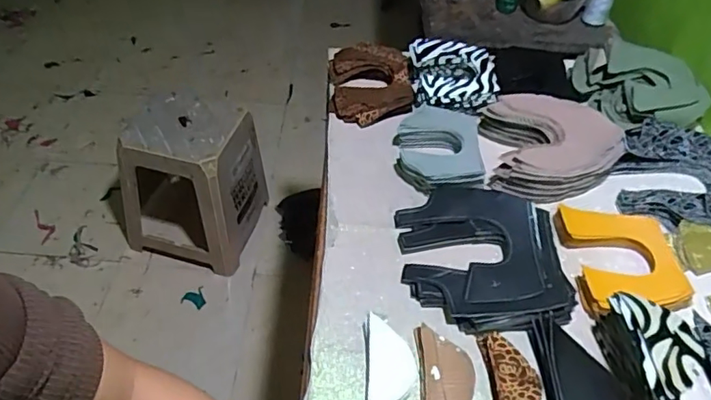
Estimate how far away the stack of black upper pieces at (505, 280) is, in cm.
68.3
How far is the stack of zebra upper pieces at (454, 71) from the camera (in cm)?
91.7
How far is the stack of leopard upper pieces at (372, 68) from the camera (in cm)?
93.4
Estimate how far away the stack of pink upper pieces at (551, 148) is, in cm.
80.5
